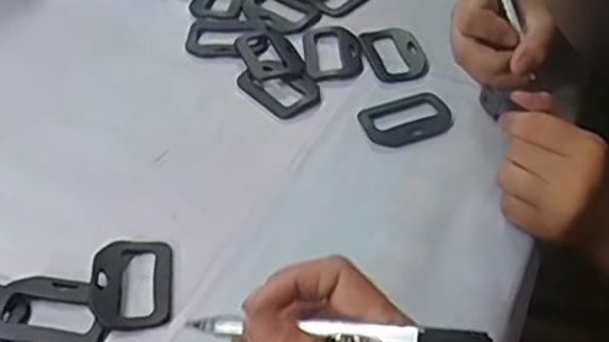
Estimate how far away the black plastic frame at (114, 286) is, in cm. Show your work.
Edges: (130, 240), (130, 331)
Physical size ~ 5.1 cm
Size in the image = 331 - 240 = 91 px
Focal length ~ 700 px
Distance from the camera = focal length * physical size / size in the image = 700 * 5.1 / 91 = 39.2 cm
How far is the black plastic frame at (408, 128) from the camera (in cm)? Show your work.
Edges: (365, 133), (449, 108)
Physical size ~ 6.1 cm
Size in the image = sqrt((449 - 365)**2 + (133 - 108)**2) = 88 px
Distance from the camera = focal length * physical size / size in the image = 700 * 6.1 / 88 = 48.5 cm
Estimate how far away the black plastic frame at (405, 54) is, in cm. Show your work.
Edges: (364, 55), (426, 56)
Physical size ~ 4.7 cm
Size in the image = sqrt((426 - 364)**2 + (56 - 55)**2) = 62 px
Distance from the camera = focal length * physical size / size in the image = 700 * 4.7 / 62 = 53.1 cm
